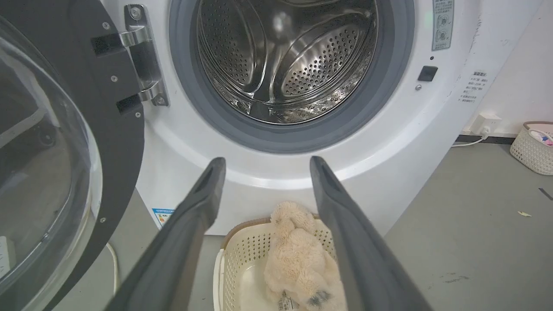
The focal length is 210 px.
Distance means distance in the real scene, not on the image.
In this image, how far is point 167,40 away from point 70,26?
0.363 ft

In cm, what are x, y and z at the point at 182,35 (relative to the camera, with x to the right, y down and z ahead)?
(-12.1, -15.4, 28.0)

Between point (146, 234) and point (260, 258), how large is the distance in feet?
1.07

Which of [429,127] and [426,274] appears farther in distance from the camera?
[426,274]

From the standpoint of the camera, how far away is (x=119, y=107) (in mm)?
271

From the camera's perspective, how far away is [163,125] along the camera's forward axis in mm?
365

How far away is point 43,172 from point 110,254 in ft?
1.42

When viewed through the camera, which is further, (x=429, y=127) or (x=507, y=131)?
(x=507, y=131)

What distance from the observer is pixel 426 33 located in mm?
271

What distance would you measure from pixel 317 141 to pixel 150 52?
0.967 ft

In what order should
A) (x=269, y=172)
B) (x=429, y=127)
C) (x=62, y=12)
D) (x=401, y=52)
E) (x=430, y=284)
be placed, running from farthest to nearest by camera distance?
1. (x=430, y=284)
2. (x=269, y=172)
3. (x=429, y=127)
4. (x=401, y=52)
5. (x=62, y=12)

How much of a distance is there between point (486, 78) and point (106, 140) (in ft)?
1.72

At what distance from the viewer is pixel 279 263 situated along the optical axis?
37.9 cm

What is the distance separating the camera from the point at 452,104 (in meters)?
0.31

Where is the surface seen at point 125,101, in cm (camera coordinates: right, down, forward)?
(-19.6, -6.4, 27.5)

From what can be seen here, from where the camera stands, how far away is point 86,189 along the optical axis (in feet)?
0.70

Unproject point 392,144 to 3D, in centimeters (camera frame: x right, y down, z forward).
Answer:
(21.4, -1.0, 37.6)

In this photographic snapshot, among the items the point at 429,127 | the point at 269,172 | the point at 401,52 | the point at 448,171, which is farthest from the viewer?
the point at 448,171

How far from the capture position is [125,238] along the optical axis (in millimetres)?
569

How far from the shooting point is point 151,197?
0.47m

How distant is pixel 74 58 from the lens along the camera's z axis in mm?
204

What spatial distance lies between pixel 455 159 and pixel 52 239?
1251 millimetres
